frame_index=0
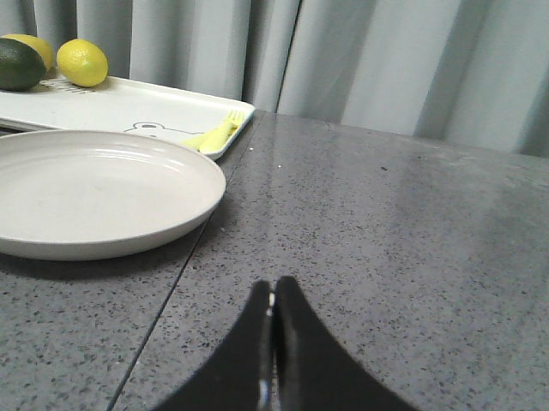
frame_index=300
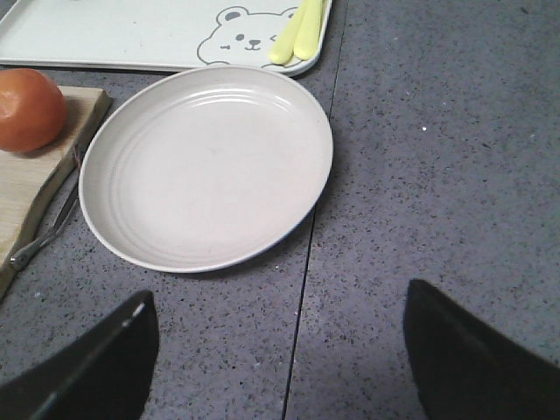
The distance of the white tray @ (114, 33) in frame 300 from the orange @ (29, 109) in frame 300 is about 167 mm.
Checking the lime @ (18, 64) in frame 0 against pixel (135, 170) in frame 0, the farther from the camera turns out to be the lime @ (18, 64) in frame 0.
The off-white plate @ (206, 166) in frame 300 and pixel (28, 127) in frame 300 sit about 145 mm from each other.
